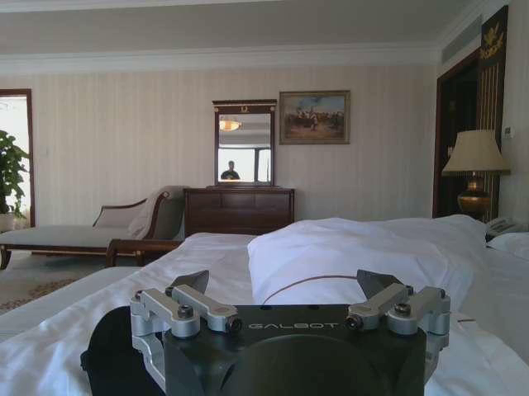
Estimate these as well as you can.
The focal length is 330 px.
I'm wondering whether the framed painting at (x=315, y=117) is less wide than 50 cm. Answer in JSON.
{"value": false}
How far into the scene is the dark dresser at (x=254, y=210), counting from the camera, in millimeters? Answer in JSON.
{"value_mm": 3377}
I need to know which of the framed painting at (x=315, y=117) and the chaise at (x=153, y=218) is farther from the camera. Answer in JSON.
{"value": "framed painting"}
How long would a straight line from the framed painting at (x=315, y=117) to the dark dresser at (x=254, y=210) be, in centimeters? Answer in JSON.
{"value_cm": 131.6}
